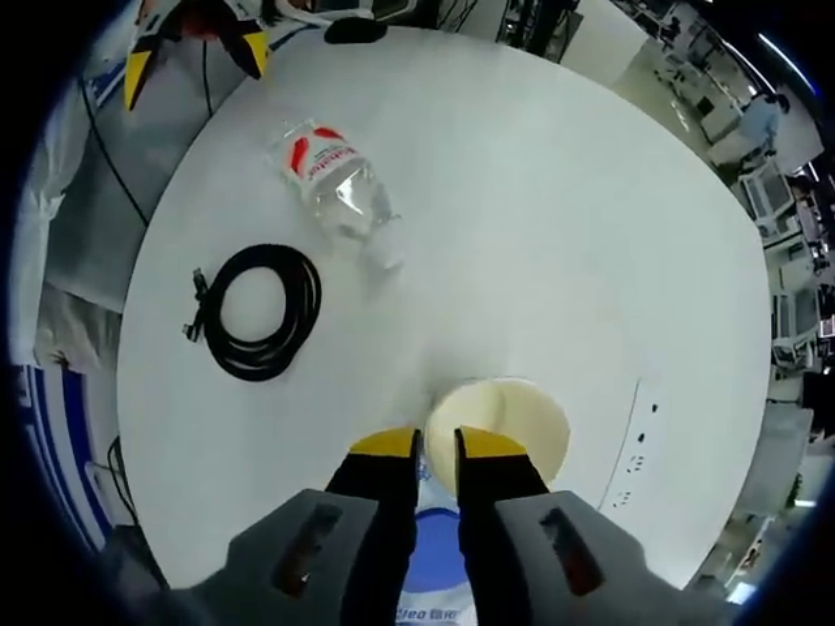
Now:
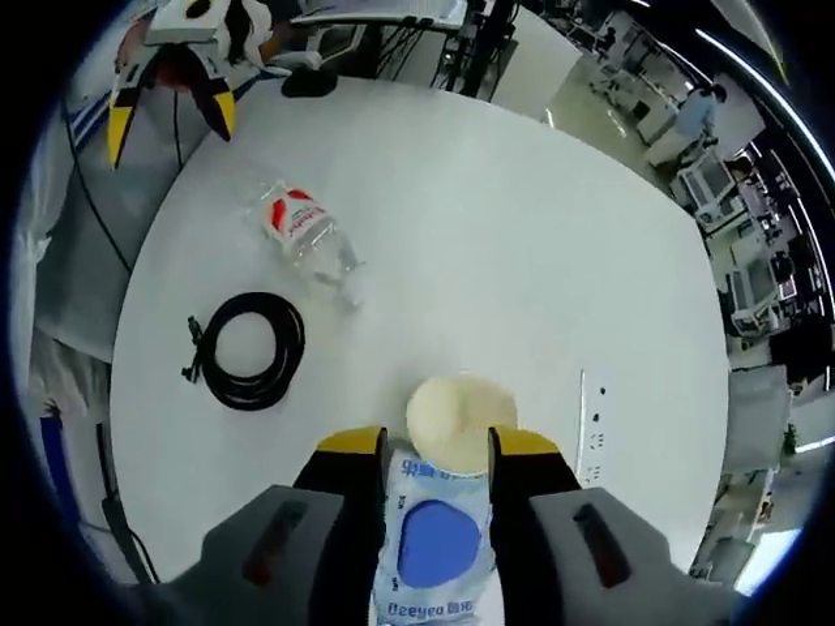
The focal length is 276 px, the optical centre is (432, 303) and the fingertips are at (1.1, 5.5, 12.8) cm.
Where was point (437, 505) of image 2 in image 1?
[444, 513]
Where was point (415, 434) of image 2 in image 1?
[434, 433]
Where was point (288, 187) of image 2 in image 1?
[317, 125]
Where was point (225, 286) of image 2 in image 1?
[237, 236]
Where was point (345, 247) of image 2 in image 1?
[379, 195]
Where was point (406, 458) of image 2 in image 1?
[422, 461]
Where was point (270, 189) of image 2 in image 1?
[295, 128]
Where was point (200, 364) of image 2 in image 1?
[202, 322]
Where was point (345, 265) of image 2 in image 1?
[377, 217]
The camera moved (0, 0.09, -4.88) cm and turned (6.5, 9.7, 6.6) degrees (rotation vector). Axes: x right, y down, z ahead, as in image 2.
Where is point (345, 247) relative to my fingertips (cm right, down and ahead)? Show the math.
Match in image 1: (379, 195)
Lens distortion: small
With the camera's turn undone = (379, 195) rotated by (-6.5, -9.7, -6.6) degrees = (321, 235)
Disparity in x = 321 - 345 = -24 px
Pixels from centre = 321 - 432 = -111 px
Depth = (focal length × move right - pixels from centre × move ahead) / disparity = (276 × 0 - (-111) × (-4.88)) / (-24) = (0 - 541.68) / (-24) = -541.68 / (-24) = 22.6 cm
Right of the camera ≈ -7.5 cm
Down from the camera ≈ -4.9 cm
From the fingertips = (right, down, depth) - fingertips = (-7.5, -4.9, 22.6) - (1.1, 5.5, 12.8) = (-8.6, -10.4, 9.8) cm
Is that point where the fingertips would close? no
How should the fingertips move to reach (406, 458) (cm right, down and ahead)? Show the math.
Match in image 1: (422, 461)
Lens distortion: large, but it mostly cancels out here
With the camera's turn undone = (422, 461) rotated by (-6.5, -9.7, -6.6) degrees = (394, 512)
Disparity in y = 512 - 458 = 54 px
Pixels from centre = 512 - 303 = 209 px
Depth = (focal length × move down - pixels from centre × move ahead) / disparity = (276 × 0.09 - 209 × (-4.88)) / 54 = (24.84 - (-1019.92)) / 54 = 1044.76 / 54 = 19.3 cm
Right of the camera ≈ -2.0 cm
Down from the camera ≈ 12.2 cm
From the fingertips = (right, down, depth) - fingertips = (-2.0, 12.2, 19.3) - (1.1, 5.5, 12.8) = (-3.1, 6.7, 6.5) cm
Is that point where the fingertips would close? no
